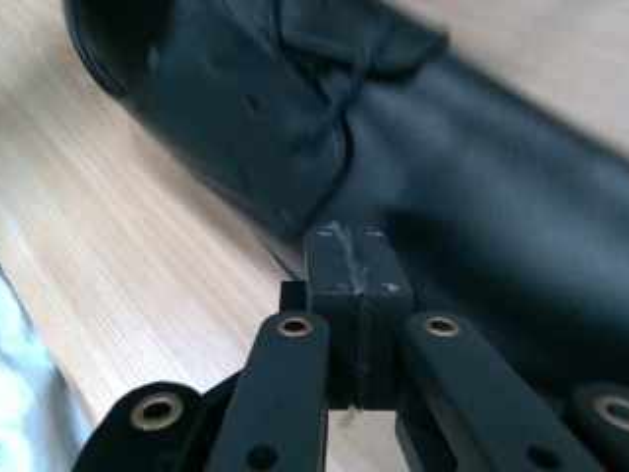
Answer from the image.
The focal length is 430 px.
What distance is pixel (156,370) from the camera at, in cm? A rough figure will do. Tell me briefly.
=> The camera sees pixel (156,370) at a depth of 21 cm.
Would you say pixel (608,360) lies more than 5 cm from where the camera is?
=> Yes.
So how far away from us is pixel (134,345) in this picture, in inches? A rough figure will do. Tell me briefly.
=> Pixel (134,345) lies at roughly 9 in from the camera.
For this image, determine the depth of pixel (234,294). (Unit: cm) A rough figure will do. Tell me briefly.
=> Looking through the camera, pixel (234,294) is about 20 cm away.
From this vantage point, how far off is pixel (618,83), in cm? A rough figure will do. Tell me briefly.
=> In camera coordinates, pixel (618,83) has a depth of 17 cm.
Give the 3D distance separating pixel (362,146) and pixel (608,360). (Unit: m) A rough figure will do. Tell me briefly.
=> A string stretched from pixel (362,146) to pixel (608,360) would measure 0.10 m.
